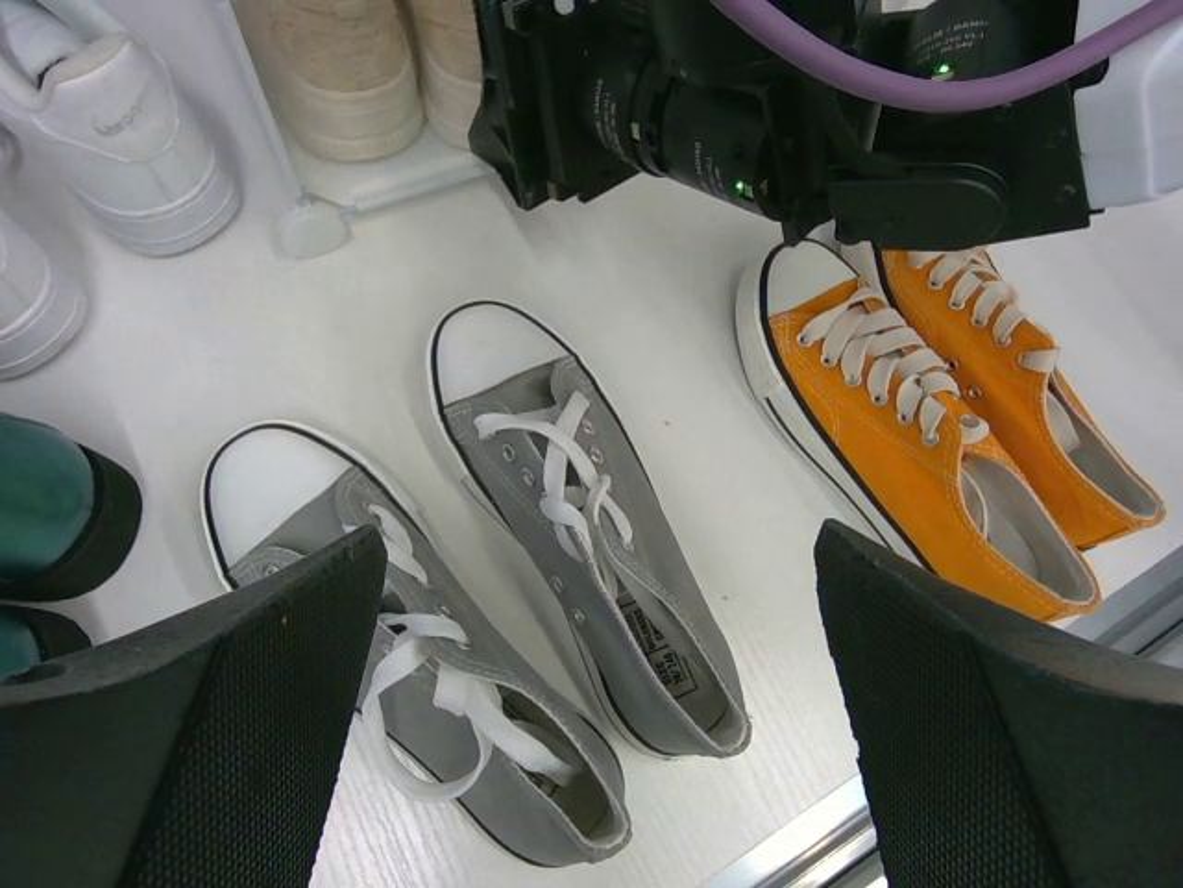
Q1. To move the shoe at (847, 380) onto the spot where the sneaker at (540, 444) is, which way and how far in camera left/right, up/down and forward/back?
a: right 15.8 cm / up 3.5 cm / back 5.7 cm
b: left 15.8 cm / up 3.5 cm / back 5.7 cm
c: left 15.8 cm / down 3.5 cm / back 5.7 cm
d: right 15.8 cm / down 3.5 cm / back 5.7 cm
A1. c

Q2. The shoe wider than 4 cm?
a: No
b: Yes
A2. b

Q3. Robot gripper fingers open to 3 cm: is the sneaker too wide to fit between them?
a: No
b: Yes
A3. b

